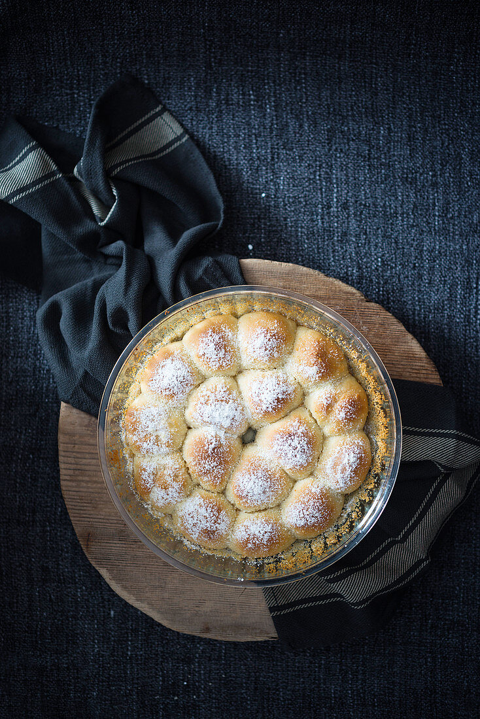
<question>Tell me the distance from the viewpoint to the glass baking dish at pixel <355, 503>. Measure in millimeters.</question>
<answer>665 millimeters</answer>
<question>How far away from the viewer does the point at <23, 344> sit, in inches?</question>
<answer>32 inches</answer>
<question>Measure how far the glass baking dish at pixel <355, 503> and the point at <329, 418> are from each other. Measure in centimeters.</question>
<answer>9 centimeters</answer>
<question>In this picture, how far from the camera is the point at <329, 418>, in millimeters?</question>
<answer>649 millimeters</answer>
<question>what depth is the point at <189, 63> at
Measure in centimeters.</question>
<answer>83 centimeters</answer>
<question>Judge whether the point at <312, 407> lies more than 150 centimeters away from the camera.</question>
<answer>no</answer>
